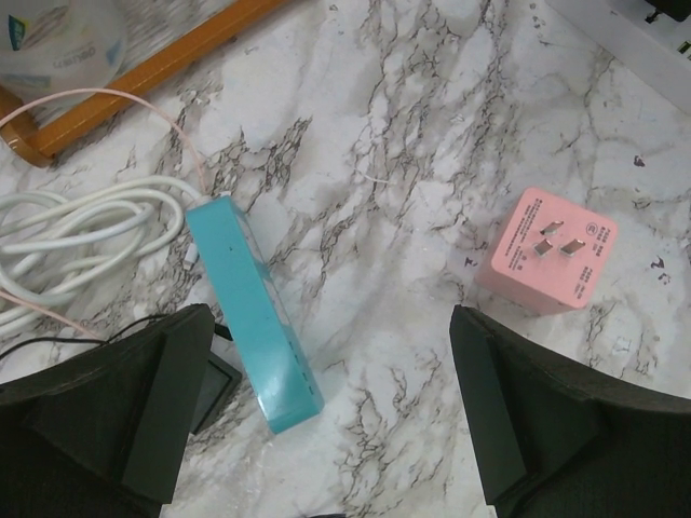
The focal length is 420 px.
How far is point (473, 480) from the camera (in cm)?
28.9
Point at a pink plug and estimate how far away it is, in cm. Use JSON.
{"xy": [551, 248], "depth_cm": 25.3}
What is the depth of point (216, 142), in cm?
34.3
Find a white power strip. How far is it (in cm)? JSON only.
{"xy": [651, 45], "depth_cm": 30.8}
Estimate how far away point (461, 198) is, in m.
0.324
